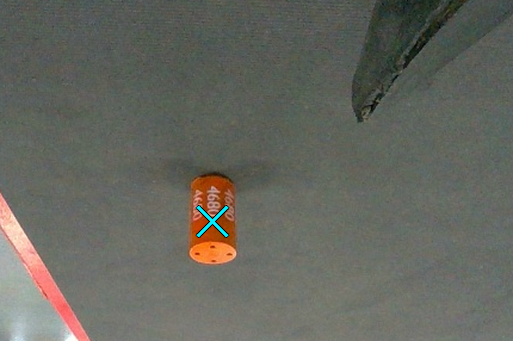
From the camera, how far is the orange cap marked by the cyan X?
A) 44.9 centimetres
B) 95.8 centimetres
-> A
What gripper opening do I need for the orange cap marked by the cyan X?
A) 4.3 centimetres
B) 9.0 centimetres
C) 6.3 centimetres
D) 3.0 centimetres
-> A
